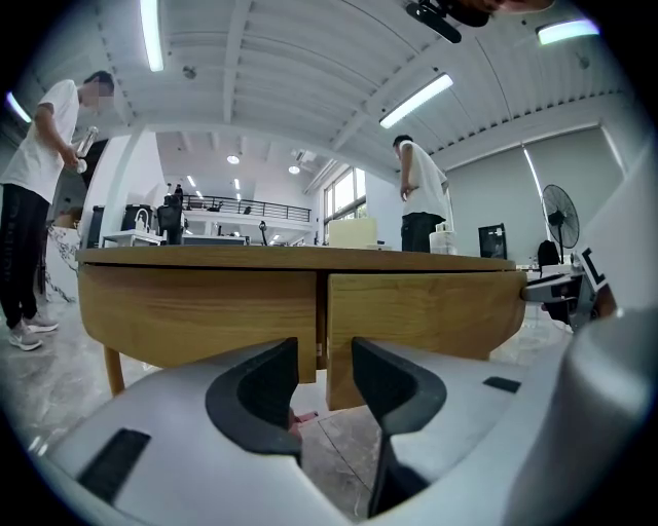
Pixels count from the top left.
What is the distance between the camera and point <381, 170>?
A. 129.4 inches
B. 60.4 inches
A.
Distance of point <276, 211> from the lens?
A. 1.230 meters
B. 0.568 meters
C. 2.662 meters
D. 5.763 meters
D.
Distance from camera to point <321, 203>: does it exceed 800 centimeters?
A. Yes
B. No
B.
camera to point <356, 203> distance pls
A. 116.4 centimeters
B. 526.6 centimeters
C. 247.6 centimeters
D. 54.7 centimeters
B.
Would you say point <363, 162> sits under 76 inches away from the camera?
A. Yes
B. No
B.
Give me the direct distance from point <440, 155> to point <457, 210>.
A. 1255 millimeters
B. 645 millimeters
A.
